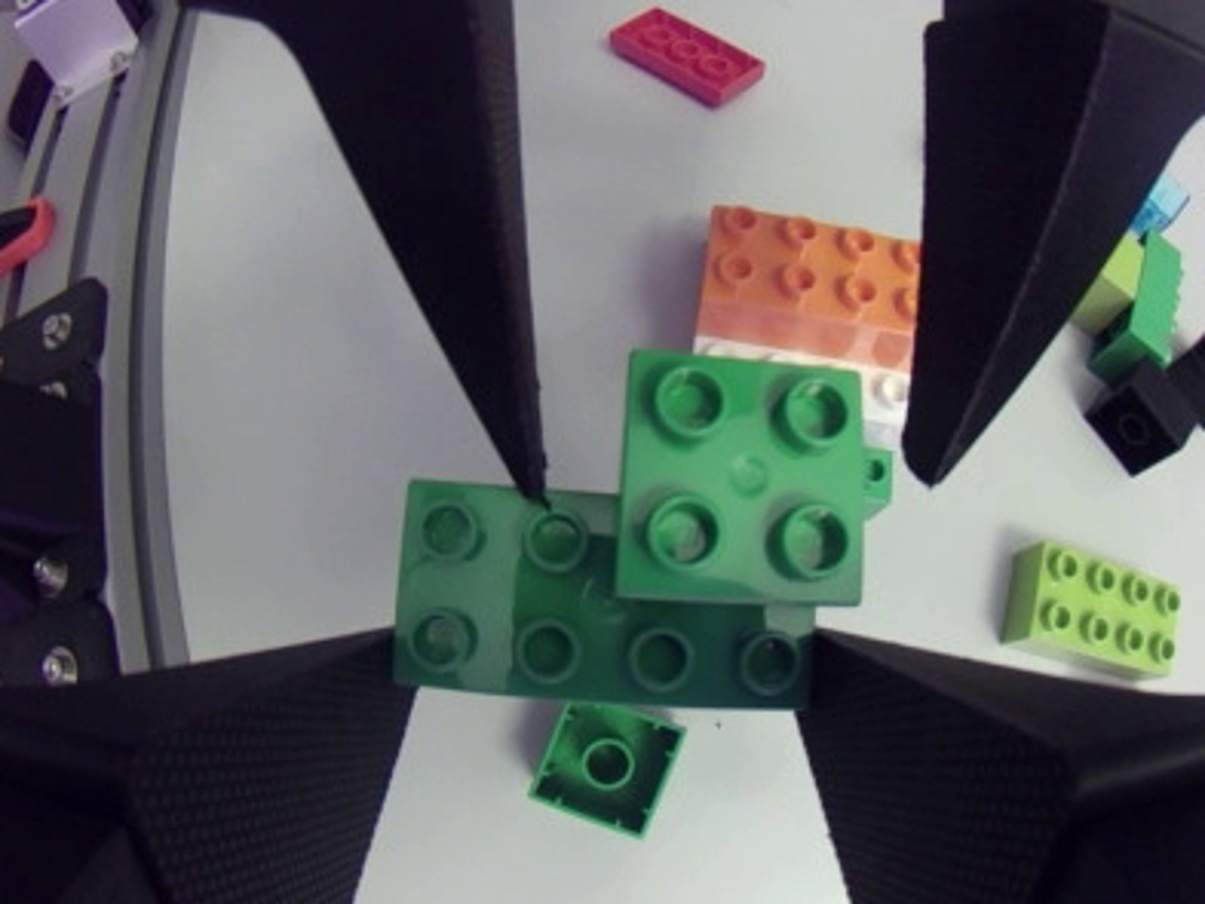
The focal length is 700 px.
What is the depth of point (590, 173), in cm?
25.2
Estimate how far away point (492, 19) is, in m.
0.061
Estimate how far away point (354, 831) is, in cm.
8.6
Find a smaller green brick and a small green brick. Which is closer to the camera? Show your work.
Smaller green brick: at (1093, 614), depth ~ 17.1 cm
Small green brick: at (740, 452), depth ~ 9.5 cm
Compare the depths: 9.5 < 17.1
Answer: small green brick
